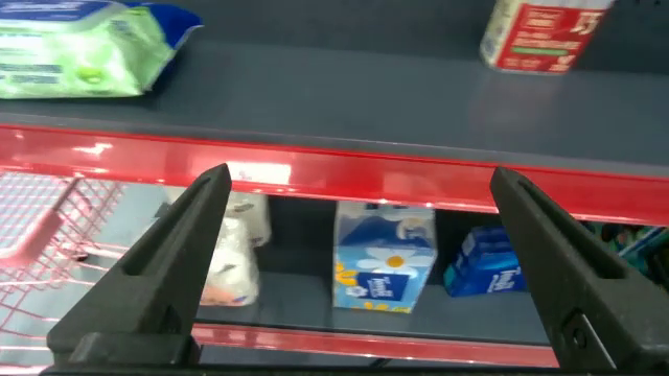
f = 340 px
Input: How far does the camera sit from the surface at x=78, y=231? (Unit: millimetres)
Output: 531 millimetres
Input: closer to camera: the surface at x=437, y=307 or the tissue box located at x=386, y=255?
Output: the tissue box located at x=386, y=255
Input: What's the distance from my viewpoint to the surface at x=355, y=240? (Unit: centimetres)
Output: 45.7 centimetres
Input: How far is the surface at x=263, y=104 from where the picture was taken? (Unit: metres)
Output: 0.286 metres
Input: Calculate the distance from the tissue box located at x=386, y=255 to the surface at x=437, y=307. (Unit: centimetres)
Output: 22.2 centimetres
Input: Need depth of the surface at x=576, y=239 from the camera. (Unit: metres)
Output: 0.089 metres
